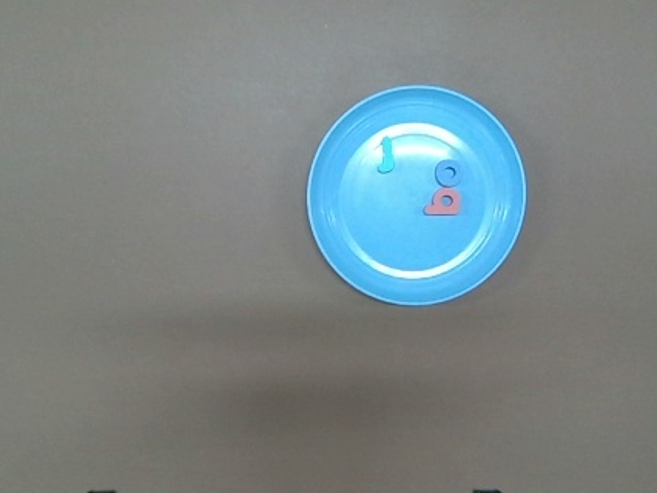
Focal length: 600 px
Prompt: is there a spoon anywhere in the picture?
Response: no, there's no spoon in view.

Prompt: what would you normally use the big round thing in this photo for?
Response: it's normally used for serving or holding food.

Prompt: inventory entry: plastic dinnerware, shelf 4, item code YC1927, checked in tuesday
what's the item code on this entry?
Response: YC1927

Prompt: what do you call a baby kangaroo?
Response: a joey

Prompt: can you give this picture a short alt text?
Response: small colourful letter-like pieces on a round dish

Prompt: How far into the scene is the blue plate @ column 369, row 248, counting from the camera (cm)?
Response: about 56.2 cm

